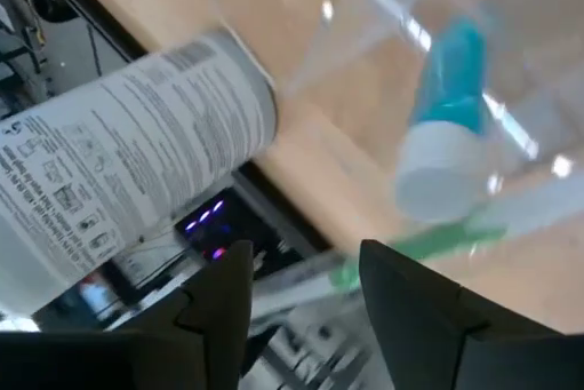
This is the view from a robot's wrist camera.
Where does the green-handled toothbrush @ (x=438, y=244) sit, left or right, with respect to the gripper?
Options: left | right
Answer:
right
How far is the green-handled toothbrush @ (x=438, y=244) in front of your fingers, counting only the gripper's forward direction, in meters?
Answer:
0.009 metres.
